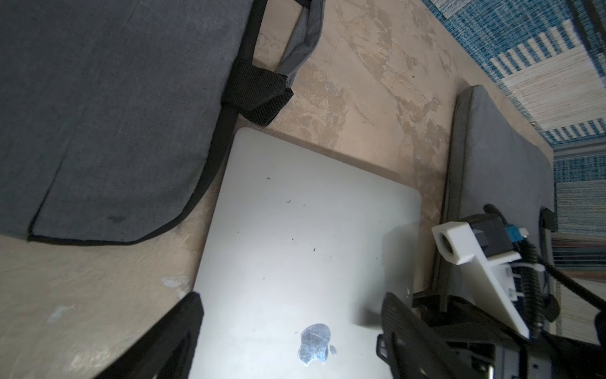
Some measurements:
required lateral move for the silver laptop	Right
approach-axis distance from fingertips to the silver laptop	8.7cm
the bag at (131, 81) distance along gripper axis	8.5cm
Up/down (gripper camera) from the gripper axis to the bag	Up
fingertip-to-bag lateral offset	10.3cm to the left
